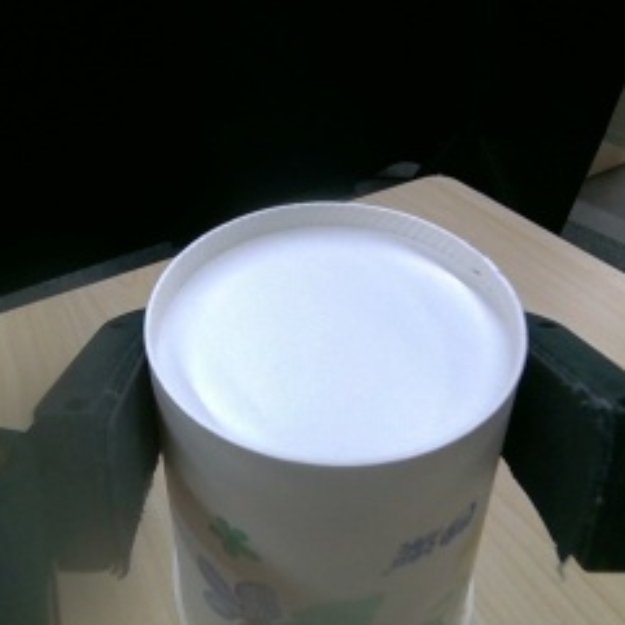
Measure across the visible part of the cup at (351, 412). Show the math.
Actual size: about 4.6 cm
Endpoints: (160, 412), (509, 412)
Size in pixels = 509 - 160 = 349 px
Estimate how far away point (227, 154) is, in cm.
99.0
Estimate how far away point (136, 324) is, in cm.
9.3
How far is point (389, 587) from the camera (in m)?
0.079
